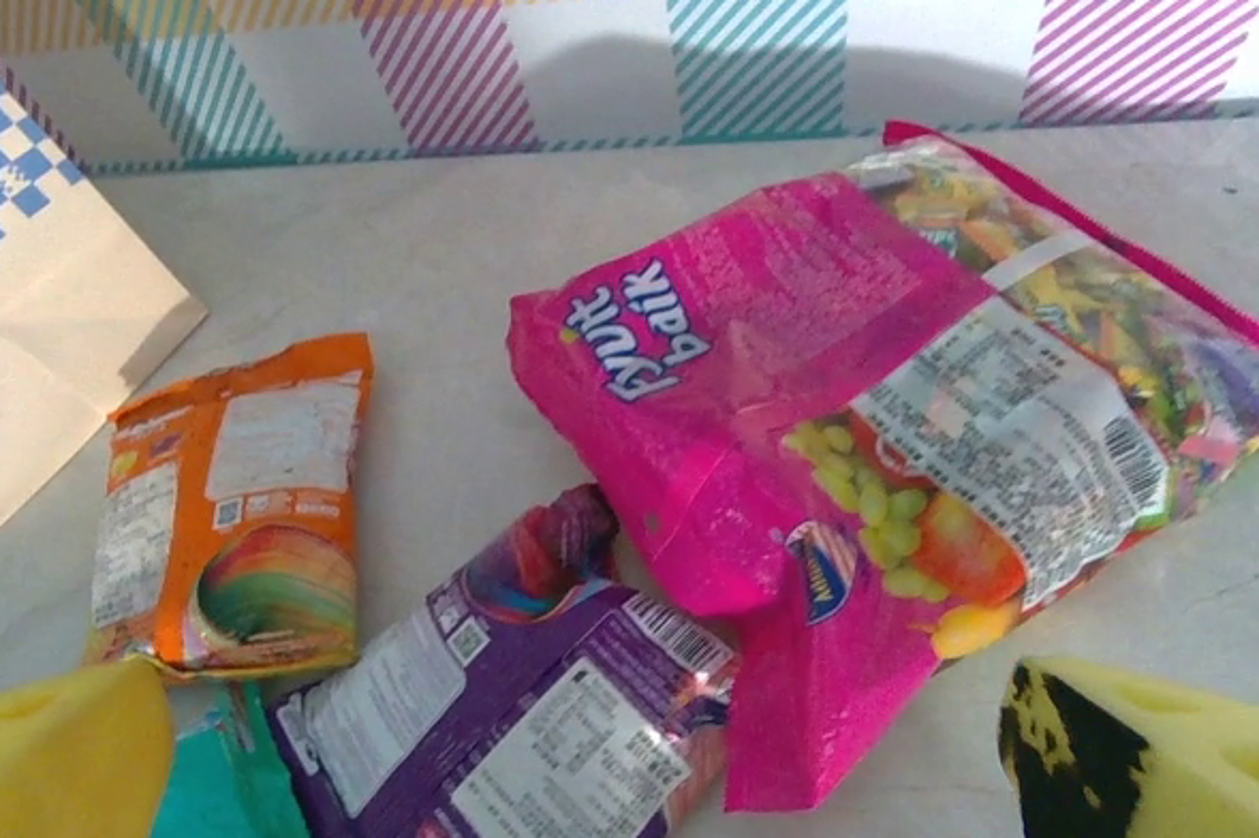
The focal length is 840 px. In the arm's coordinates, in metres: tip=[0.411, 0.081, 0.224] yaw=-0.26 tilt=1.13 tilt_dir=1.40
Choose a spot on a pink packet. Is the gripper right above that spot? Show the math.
Pink packet: pixel (858, 407)
Where the gripper would land: below the picture
Error right in the picture ≈ 0.069 m
Error up in the picture ≈ 0.142 m
Picture right, in the arm's axes = (cos(yaw), sin(yaw)) = (cos(-0.26), sin(-0.26)) = (0.966, -0.257)
Picture up, in the arm's axes = (-sin(yaw), cos(yaw)) = (0.257, 0.966)
Move = error right × picture right + error up × picture up = 0.069 × (0.966, -0.257) + 0.142 × (0.257, 0.966) = (0.103, 0.119) m
New position = tip + move = (0.411, 0.081) + (0.103, 0.119) = (0.514, 0.200) m
Distance to move = √(0.103² + 0.119²) = 0.157 m
Lined up (within 0.02 m)? 0.157 ≥ 0.02, so no
